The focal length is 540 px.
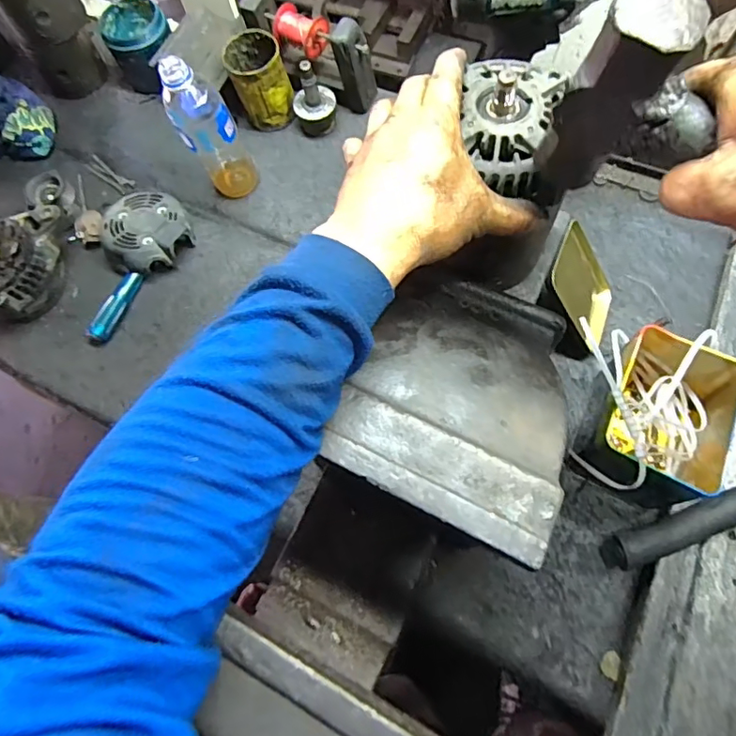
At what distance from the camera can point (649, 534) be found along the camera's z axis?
507mm

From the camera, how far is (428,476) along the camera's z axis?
0.319 meters

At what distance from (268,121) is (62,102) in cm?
34.8

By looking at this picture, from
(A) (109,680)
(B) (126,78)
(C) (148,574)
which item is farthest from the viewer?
(B) (126,78)

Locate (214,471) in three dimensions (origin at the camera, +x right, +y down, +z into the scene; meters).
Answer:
(-0.069, 0.044, 0.253)

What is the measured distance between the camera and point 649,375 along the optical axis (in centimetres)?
56.3

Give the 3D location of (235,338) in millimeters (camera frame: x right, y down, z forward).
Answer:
(-69, -18, 280)

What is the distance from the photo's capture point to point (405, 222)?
0.305m

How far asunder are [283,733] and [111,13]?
0.875 meters

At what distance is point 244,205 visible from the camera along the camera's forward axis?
2.327ft

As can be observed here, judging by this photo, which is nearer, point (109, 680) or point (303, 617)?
point (109, 680)

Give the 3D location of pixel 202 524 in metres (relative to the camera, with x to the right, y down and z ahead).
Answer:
(-0.072, 0.065, 0.247)

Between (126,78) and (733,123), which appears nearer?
(733,123)

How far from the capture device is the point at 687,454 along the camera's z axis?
538 mm

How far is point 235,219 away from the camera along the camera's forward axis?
705 millimetres

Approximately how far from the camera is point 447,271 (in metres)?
0.450

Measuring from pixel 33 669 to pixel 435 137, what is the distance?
0.993ft

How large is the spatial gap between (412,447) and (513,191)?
17.4cm

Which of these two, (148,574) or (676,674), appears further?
(676,674)

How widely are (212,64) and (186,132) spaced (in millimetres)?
177

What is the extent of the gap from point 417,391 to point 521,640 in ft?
1.031

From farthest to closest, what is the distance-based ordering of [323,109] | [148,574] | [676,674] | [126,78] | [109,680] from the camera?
1. [126,78]
2. [323,109]
3. [676,674]
4. [148,574]
5. [109,680]

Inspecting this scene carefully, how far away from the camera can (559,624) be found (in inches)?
21.15
